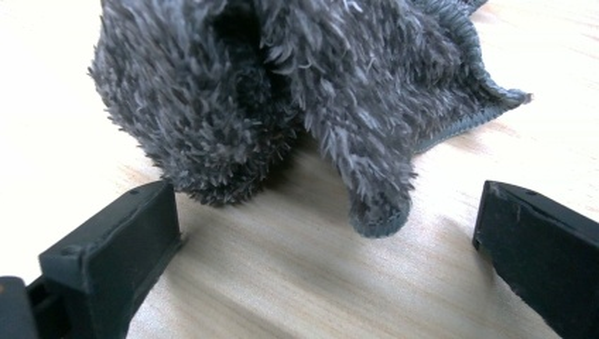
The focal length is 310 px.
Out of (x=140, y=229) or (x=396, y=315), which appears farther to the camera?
(x=396, y=315)

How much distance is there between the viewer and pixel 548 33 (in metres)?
0.14

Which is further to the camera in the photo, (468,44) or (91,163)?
(91,163)

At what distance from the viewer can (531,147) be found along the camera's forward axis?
0.12 metres

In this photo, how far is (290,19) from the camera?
2.14 inches

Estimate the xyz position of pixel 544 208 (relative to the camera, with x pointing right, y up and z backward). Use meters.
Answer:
(0.054, -0.009, -0.067)

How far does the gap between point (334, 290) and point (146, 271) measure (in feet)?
0.17

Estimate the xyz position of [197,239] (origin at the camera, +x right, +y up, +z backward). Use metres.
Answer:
(-0.033, -0.023, -0.099)

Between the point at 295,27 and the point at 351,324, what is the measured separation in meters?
0.08

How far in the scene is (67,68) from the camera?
0.435 ft

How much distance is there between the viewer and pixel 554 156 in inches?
4.43

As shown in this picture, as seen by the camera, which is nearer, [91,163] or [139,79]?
[139,79]

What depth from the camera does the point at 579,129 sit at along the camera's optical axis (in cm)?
11.8

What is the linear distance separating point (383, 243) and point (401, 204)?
3.3cm

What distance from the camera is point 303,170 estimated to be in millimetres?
110

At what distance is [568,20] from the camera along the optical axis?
0.478ft

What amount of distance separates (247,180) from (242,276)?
29 mm
